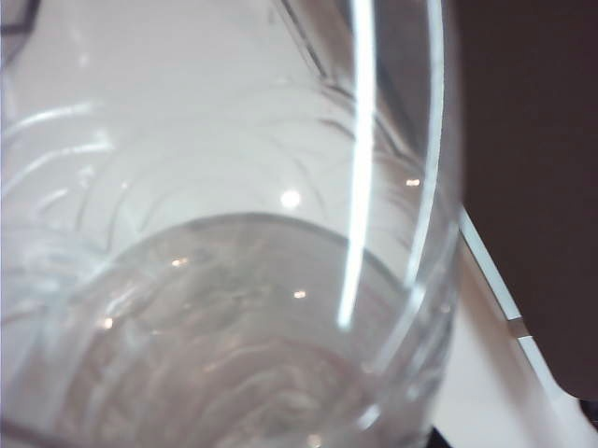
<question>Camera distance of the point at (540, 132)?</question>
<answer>16.8 inches.</answer>
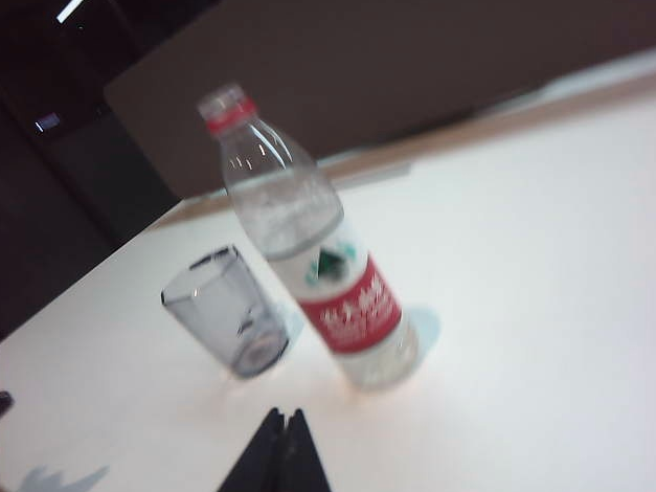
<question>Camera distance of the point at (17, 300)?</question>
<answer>109.6 inches.</answer>
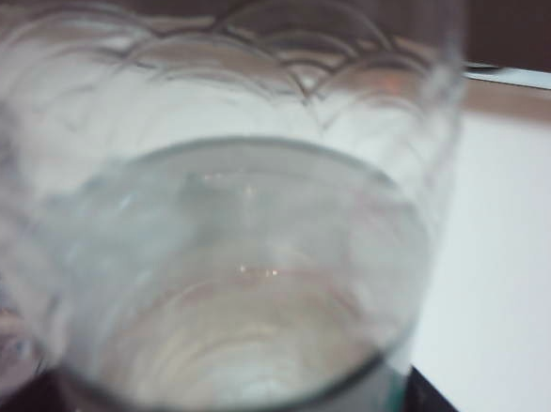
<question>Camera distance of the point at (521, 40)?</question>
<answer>17.0 inches.</answer>
